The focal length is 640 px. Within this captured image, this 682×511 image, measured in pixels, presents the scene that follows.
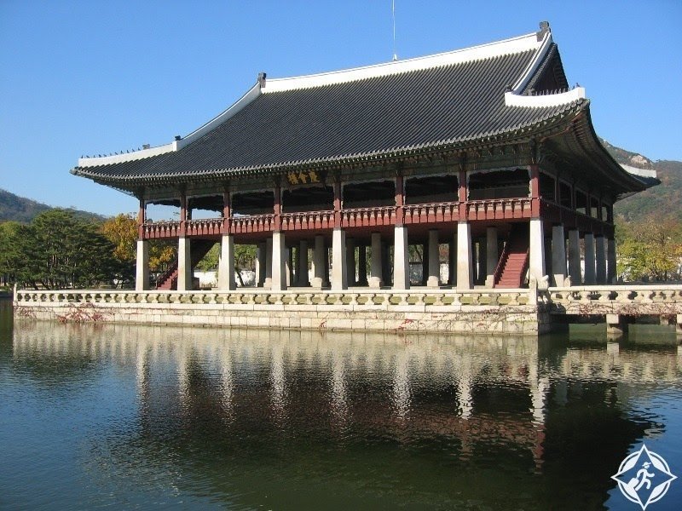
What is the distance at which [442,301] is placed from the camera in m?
30.4

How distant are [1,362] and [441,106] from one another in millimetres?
27817

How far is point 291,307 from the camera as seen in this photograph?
33.9 meters

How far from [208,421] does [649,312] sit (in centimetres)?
2040

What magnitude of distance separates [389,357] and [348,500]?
43.7 feet

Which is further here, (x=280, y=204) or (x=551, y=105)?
(x=280, y=204)

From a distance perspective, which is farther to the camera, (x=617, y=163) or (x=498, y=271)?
(x=617, y=163)

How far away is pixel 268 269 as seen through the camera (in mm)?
50000

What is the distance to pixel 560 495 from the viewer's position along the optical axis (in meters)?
9.95

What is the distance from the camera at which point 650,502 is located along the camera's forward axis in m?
9.80

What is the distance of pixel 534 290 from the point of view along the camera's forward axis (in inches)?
1118

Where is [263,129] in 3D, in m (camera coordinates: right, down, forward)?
(-5.61, -9.20, 46.59)

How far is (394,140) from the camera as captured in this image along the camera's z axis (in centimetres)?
3622

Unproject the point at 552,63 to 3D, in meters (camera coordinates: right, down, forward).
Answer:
(13.94, -12.65, 42.19)

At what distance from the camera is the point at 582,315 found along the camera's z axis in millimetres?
29156

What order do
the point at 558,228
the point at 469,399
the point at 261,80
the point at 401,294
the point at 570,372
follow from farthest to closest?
the point at 261,80, the point at 558,228, the point at 401,294, the point at 570,372, the point at 469,399

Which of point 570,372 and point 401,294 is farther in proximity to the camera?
point 401,294

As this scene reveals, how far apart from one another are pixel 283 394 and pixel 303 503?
7.06 m

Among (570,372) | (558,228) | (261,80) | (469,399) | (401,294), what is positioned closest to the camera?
(469,399)

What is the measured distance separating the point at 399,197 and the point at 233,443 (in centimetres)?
2604

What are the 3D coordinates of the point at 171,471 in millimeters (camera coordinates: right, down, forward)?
(-2973, 3797, 11266)

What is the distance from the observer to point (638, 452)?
468 inches

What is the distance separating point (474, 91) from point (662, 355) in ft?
71.5
